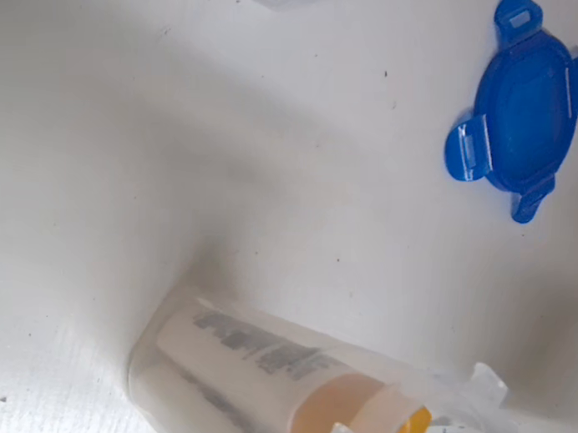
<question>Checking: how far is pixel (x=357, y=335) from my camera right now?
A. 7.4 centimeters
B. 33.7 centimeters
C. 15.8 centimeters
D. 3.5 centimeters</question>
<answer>B</answer>
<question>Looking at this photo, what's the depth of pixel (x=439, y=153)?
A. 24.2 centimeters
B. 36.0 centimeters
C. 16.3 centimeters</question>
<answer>B</answer>
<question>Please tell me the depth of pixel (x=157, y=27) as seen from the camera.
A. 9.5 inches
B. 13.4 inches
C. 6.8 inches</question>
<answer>A</answer>
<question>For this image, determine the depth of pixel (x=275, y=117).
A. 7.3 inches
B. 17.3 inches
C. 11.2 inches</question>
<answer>C</answer>
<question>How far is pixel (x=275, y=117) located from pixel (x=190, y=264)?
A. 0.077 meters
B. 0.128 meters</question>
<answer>A</answer>
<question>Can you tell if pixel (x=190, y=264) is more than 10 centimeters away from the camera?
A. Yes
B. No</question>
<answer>A</answer>
